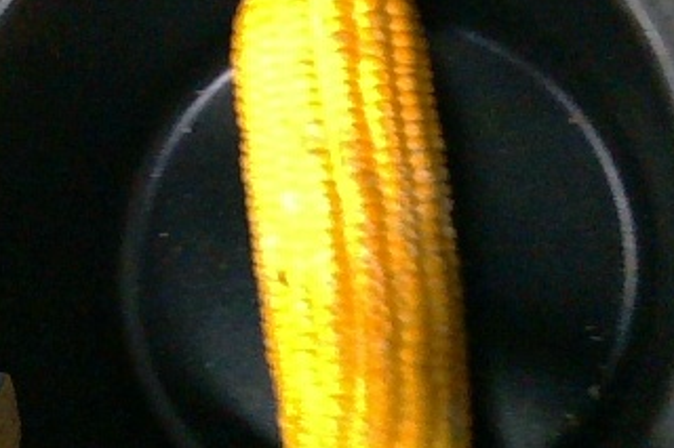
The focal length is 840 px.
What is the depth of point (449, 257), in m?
0.201
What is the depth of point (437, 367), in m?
0.189
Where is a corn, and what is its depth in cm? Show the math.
Position in the image: (338, 123)
Opposite edges: (255, 277), (456, 253)
Apparent span = sqrt((456 - 255)**2 + (277 - 253)**2) = 202 px
Real span ~ 4.9 cm
Depth = focal length * real span / apparent span = 840 * 4.9 / 202 = 20.4 cm
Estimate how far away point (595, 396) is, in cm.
21.2
